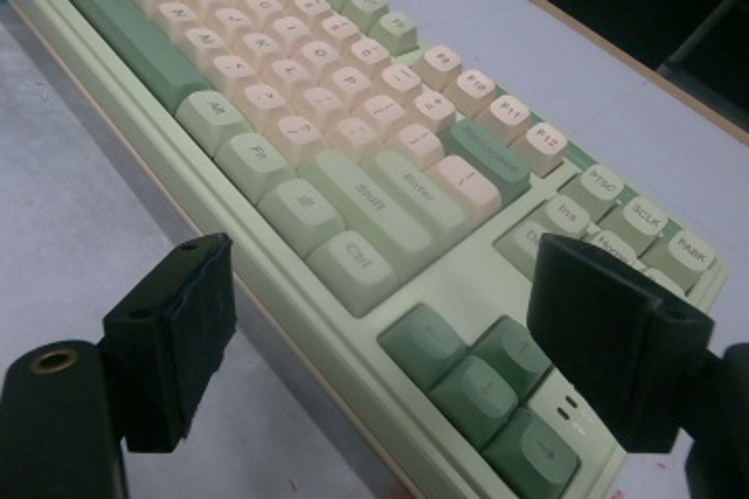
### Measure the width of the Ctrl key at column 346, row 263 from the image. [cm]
Approx. 2.2 centimeters.

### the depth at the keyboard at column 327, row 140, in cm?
Approx. 15.9 centimeters.

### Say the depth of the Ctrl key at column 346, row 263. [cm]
Approx. 12.6 centimeters.

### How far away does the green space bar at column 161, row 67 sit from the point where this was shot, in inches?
Approx. 6.1 inches.

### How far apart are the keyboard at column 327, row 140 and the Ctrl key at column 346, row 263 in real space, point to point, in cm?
Approx. 5.4 centimeters.

